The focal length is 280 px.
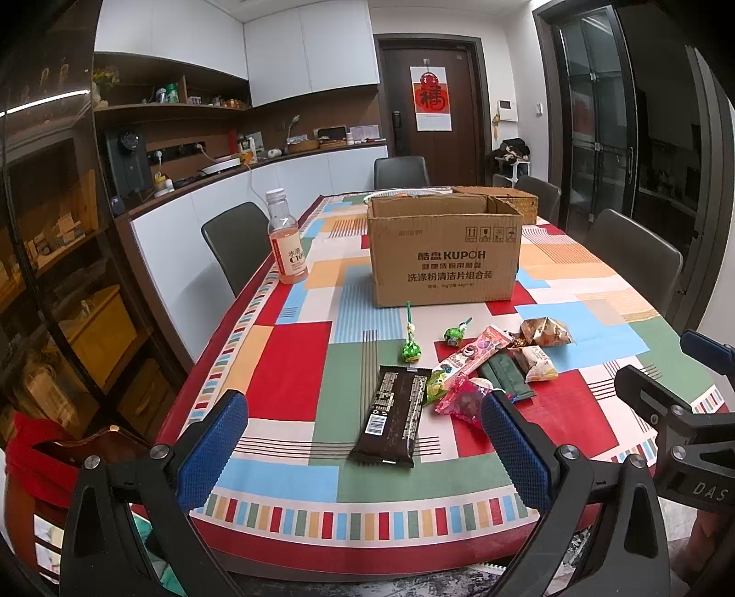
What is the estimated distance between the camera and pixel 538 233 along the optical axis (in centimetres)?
67.8

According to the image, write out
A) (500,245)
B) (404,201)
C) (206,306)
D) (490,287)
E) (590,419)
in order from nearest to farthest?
1. (590,419)
2. (500,245)
3. (490,287)
4. (404,201)
5. (206,306)

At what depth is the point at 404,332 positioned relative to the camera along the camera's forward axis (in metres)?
0.401

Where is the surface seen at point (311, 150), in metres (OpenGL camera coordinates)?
(-0.415, 1.275, -1.943)

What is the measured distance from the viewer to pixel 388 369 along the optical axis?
1.074 feet

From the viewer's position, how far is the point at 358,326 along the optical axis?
42.5cm

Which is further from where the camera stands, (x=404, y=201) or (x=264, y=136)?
(x=264, y=136)

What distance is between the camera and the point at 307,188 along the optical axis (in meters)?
2.071

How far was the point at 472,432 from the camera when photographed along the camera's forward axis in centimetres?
25.4

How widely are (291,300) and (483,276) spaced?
1.102 feet

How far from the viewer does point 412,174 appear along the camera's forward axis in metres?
1.764

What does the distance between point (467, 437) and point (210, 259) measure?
1271 mm

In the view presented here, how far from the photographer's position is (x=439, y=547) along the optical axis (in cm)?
16.4

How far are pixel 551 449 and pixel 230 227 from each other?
3.546ft

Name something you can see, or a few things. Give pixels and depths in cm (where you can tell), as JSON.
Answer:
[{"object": "pink candy bag", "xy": [461, 399], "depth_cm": 27.0}, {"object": "pink drink bottle", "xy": [287, 245], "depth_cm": 52.5}, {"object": "dark chocolate bar", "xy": [392, 418], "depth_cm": 26.7}, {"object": "dark cabinet", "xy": [54, 275]}, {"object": "open cardboard box", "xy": [445, 250], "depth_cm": 38.5}]

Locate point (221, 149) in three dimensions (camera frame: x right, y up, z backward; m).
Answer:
(-1.157, 1.326, -1.799)

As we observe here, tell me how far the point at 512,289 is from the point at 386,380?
0.266 metres

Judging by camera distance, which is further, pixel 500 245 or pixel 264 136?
pixel 264 136
